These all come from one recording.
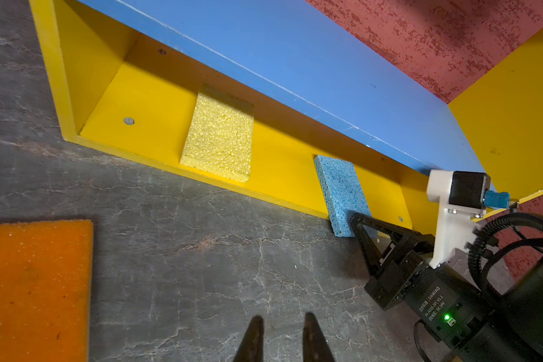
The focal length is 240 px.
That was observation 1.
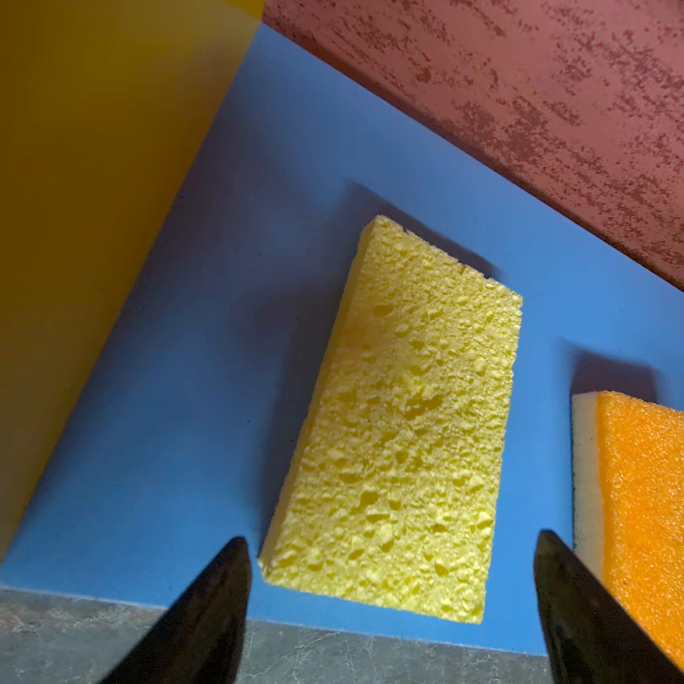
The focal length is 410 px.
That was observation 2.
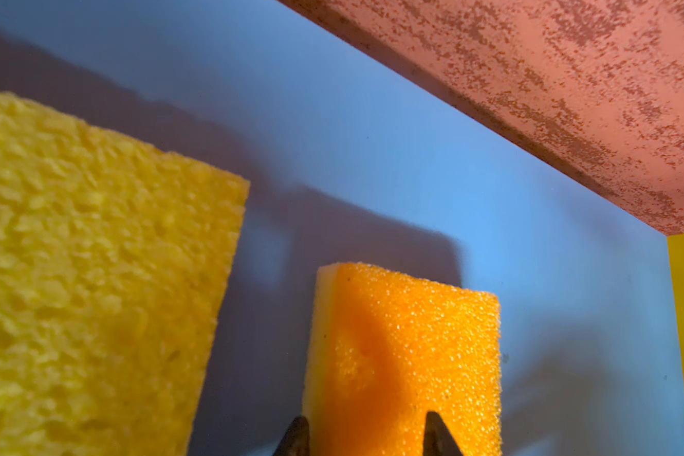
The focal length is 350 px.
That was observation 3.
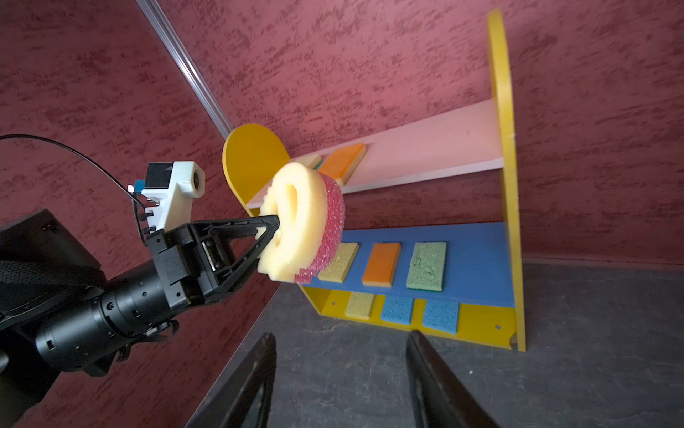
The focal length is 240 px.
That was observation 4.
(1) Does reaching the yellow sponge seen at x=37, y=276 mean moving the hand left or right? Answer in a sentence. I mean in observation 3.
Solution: Relative to my fingers, the yellow sponge seen at x=37, y=276 is on my left.
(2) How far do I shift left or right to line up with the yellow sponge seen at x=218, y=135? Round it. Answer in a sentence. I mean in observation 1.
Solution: The left/right gap between the gripper fingers and the yellow sponge seen at x=218, y=135 measures 0.08 m to the left.
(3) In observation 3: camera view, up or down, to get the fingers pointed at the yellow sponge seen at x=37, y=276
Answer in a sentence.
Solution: To aim directly at the yellow sponge seen at x=37, y=276, the end effector must shift, in its own camera frame, up.
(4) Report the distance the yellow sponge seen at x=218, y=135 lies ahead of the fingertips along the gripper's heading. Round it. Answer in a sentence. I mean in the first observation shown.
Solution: Only counting the approach direction, the yellow sponge seen at x=218, y=135 is forward of the fingertip plane by 0.22 m.
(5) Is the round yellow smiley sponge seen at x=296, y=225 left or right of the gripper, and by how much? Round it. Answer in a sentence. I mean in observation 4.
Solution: The horizontal offset in the image from the tool tip to the round yellow smiley sponge seen at x=296, y=225 is 0.04 m to the left.
